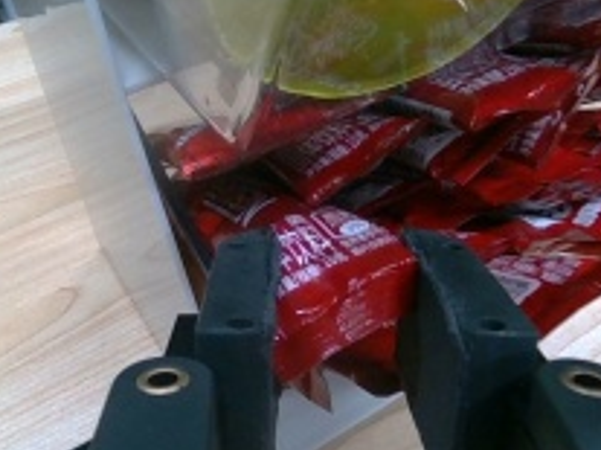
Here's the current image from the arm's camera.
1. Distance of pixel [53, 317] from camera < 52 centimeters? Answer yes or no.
Yes.
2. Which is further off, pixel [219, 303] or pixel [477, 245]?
Pixel [477, 245].
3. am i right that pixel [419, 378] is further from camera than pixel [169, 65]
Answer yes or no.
No.
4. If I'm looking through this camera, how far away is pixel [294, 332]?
Approx. 8.6 centimeters.
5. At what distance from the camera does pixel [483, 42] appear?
Approx. 12.1 centimeters.
